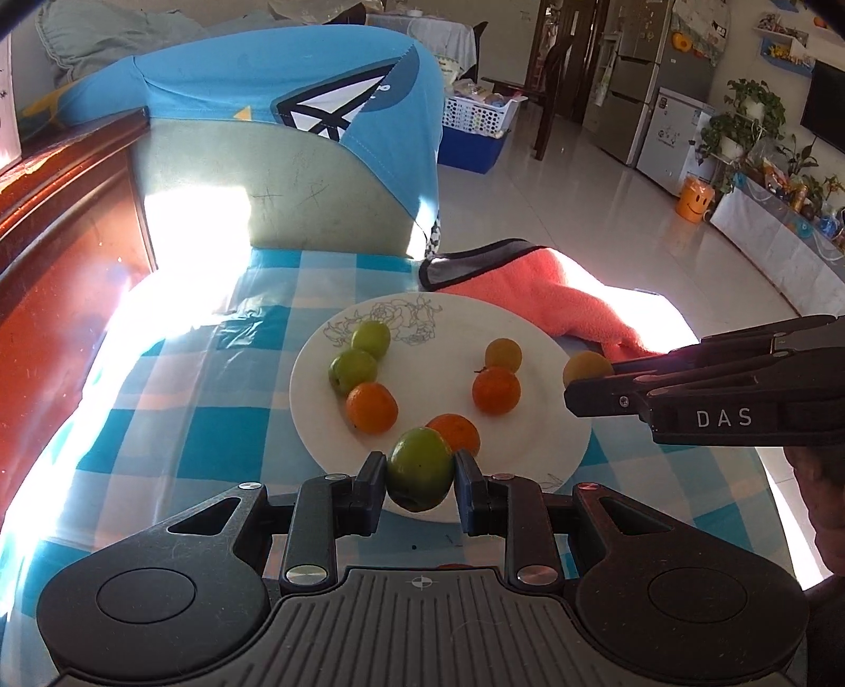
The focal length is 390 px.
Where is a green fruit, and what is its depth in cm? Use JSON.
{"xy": [371, 337], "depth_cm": 27.3}
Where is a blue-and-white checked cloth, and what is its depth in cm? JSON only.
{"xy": [183, 414], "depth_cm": 23.4}
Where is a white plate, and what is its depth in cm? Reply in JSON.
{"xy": [441, 332], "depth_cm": 31.7}
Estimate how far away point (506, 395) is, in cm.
24.9
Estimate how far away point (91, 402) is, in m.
0.226
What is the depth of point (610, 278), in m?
1.172
